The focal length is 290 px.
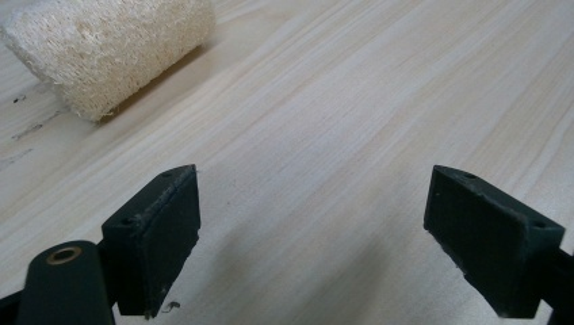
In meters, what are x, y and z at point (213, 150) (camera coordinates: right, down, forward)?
(-0.035, -0.006, 0.141)

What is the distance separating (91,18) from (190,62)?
5.5cm

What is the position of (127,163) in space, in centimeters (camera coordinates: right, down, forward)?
(-7.5, 0.0, 13.7)

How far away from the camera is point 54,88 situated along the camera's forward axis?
0.391 ft

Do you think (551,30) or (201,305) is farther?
(551,30)

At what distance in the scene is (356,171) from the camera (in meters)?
0.14

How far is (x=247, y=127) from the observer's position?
14.7 cm

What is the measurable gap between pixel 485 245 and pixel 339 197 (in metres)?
0.06

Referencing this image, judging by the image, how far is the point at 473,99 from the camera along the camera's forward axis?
0.512ft

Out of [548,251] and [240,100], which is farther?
[240,100]

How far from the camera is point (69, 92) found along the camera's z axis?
11.9 cm

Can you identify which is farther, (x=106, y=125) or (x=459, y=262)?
(x=106, y=125)

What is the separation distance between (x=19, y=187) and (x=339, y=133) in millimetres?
149

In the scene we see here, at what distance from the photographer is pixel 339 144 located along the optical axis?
143mm

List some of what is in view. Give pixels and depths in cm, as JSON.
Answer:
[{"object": "bench", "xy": [352, 122], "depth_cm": 14.9}]

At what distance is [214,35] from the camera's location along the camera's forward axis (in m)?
0.18

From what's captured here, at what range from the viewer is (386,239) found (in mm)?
122

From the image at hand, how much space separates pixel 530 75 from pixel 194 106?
18.7 centimetres
